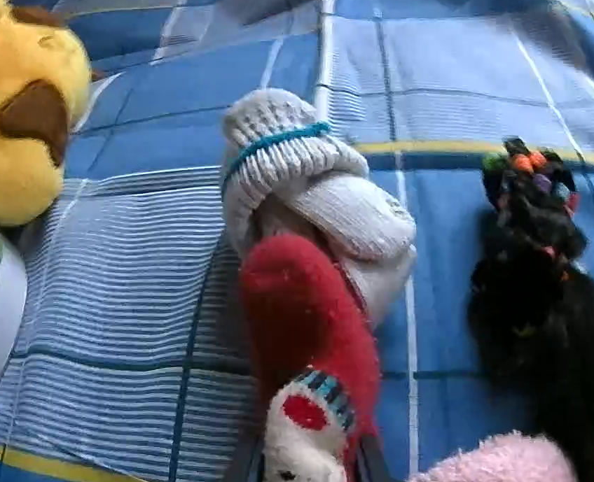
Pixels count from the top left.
the spot at pixel (528, 217) z-depth: 130 mm
the spot at pixel (298, 57) depth from viewpoint: 268 mm
greater camera distance (the spot at pixel (454, 409), the red sock seen at (310, 404)): the spot at pixel (454, 409)
the spot at pixel (528, 217) → the red sock seen at (310, 404) length: 96 mm
depth at the spot at pixel (491, 204): 169 mm
